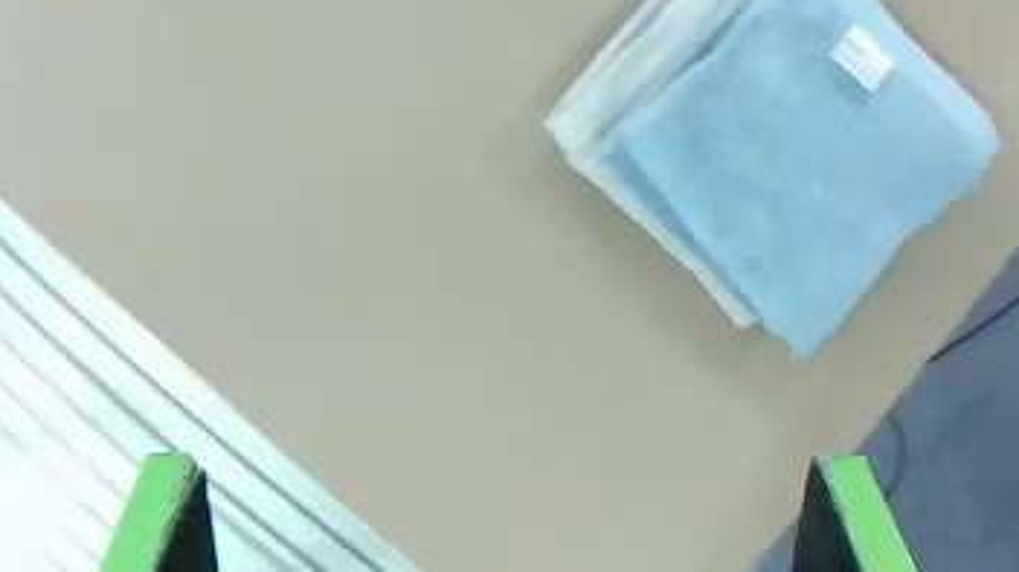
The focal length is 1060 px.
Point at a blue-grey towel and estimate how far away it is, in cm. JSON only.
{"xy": [799, 146], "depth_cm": 57.7}
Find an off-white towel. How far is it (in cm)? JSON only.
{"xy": [640, 74], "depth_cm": 58.8}
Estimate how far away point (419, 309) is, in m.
0.615
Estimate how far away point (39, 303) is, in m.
0.760
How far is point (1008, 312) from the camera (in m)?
1.481
